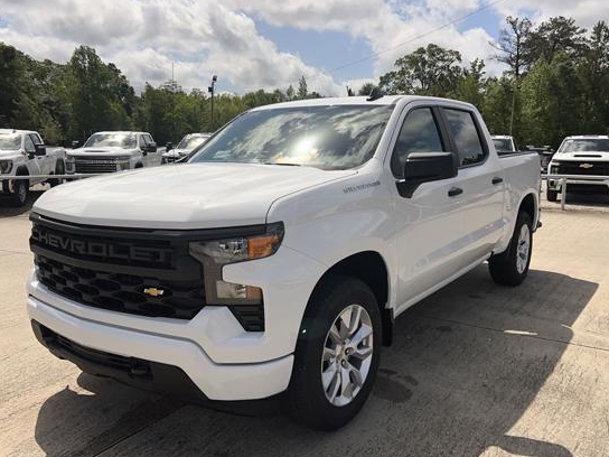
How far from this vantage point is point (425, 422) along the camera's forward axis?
10.3ft

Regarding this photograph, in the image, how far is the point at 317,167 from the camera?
3.41 m

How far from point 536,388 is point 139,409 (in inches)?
99.7

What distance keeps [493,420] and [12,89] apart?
56697 millimetres

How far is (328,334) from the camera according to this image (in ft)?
9.42

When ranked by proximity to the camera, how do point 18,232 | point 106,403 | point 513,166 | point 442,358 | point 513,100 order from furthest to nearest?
point 513,100
point 18,232
point 513,166
point 442,358
point 106,403

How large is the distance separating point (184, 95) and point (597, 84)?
49.1 meters

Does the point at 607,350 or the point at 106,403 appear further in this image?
the point at 607,350

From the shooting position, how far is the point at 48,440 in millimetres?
2977

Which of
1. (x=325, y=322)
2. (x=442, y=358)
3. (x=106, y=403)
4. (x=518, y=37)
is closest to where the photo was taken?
(x=325, y=322)

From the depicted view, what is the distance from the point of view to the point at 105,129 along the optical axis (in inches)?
2105

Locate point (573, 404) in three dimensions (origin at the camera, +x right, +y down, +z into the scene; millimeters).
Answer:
(1656, 1084, 3379)

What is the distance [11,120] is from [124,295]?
54.0 metres

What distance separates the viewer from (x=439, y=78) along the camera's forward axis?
74260mm

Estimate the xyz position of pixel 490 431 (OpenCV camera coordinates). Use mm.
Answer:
(1037, 1131, 3059)

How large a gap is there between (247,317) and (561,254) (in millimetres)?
6629

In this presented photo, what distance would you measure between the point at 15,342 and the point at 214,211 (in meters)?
2.83

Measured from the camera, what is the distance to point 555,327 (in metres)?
4.74

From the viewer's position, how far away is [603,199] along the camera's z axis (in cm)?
1565

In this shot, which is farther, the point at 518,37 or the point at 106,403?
the point at 518,37

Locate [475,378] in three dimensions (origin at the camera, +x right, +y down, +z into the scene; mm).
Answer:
(1162, 1017, 3742)

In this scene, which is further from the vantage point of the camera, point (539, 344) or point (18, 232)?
point (18, 232)

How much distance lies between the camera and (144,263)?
256 centimetres
